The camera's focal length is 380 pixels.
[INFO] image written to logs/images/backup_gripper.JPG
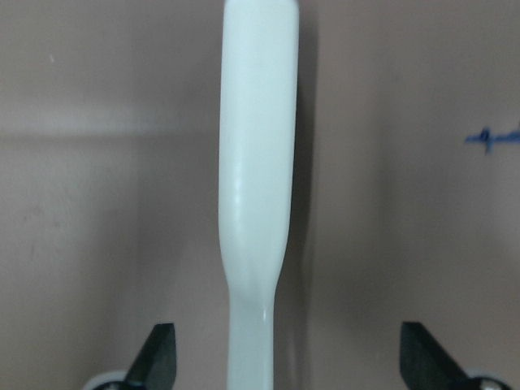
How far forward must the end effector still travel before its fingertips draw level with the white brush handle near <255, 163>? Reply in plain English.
29 mm.
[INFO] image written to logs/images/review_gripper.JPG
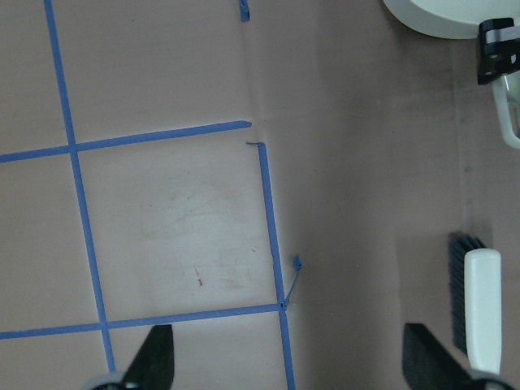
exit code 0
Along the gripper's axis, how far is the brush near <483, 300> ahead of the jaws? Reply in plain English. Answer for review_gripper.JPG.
254 mm.
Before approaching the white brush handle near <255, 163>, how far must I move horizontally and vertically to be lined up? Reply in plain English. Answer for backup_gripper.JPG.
I'd say 16 mm to the left and 70 mm up.
